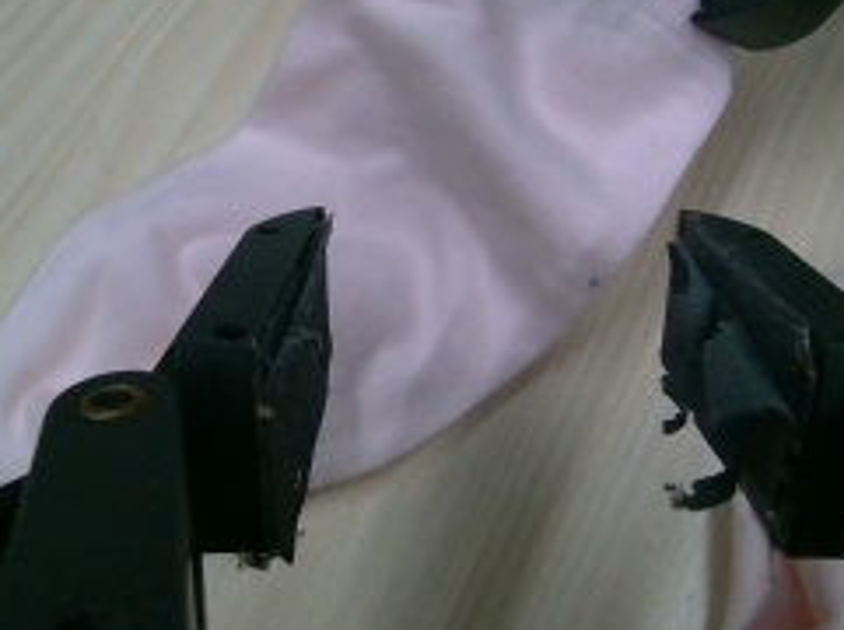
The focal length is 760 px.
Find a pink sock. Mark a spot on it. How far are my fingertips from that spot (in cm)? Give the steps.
Where the fingertips would meet: at (499, 281), depth ≈ 11.4 cm
Pink sock: at (492, 99), depth ≈ 11.8 cm
Forward = object depth - fingertip depth = 11.8 - 11.4 = 0.4 cm
Right of the fingertips ≈ -0.1 cm
Down from the fingertips ≈ -2.8 cm
Total distance = √(forward² + right² + down²) = √(0.4² + (-0.1)² + (-2.8)²) = 2.8 cm
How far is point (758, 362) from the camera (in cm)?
7.7
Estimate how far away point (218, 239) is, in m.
0.14
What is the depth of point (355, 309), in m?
0.13
